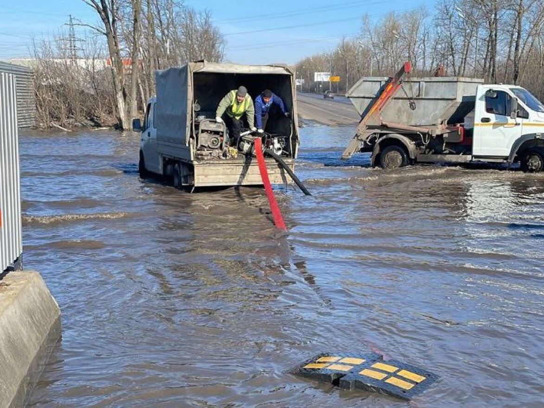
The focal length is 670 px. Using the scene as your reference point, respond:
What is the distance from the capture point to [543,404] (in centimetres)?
477

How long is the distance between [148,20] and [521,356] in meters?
44.4

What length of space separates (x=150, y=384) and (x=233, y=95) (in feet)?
31.9

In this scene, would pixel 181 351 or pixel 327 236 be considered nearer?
pixel 181 351

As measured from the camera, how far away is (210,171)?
1333cm

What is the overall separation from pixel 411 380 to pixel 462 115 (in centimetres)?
1462

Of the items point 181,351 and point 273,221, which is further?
point 273,221

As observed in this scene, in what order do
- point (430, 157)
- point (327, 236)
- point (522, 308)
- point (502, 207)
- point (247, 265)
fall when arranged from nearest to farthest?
point (522, 308), point (247, 265), point (327, 236), point (502, 207), point (430, 157)

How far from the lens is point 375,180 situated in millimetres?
16895

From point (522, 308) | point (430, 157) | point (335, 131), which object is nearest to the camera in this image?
point (522, 308)

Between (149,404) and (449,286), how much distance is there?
4.15 meters

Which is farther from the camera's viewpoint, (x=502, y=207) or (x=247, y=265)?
(x=502, y=207)

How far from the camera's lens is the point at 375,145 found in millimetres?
19099

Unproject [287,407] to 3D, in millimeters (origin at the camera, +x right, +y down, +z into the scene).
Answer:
(110, 1419, 4696)

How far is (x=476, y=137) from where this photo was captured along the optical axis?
56.9ft

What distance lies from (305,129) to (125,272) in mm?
30577

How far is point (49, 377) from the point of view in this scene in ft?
16.9

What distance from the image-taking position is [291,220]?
11680mm

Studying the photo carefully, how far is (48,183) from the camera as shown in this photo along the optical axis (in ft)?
53.8

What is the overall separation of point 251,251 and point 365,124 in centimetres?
1025

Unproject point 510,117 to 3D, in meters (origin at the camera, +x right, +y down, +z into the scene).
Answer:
(6.02, -2.19, 16.98)

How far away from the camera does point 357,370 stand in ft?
16.9

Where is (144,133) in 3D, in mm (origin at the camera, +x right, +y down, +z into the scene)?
(-3185, -1754, 16791)
